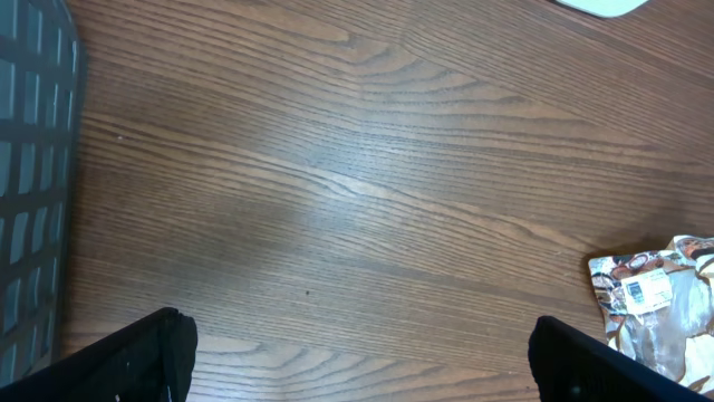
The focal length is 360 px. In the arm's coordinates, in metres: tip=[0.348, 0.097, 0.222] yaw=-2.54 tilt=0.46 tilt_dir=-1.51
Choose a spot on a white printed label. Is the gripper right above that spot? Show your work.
White printed label: pixel (648, 286)
Going straight down, the gripper lands at: (293, 222)
Gap right in the picture ≈ 0.365 m
Gap up in the picture ≈ -0.072 m
Picture right, in the arm's axes = (cos(yaw), sin(yaw)) = (cos(-2.54), sin(-2.54)) = (-0.824, -0.566)
Picture up, in the arm's axes = (-sin(yaw), cos(yaw)) = (0.566, -0.824)
Move = gap right · picture right + gap up · picture up = 0.365 · (-0.824, -0.566) + (-0.072) · (0.566, -0.824) = (-0.342, -0.147) m
New position = tip + move = (0.348, 0.097) + (-0.342, -0.147) = (0.006, -0.050) m
Distance to move = √((-0.342)² + (-0.147)²) = 0.372 m
Lined up (within 0.02 m)? 0.372 ≥ 0.02, so no
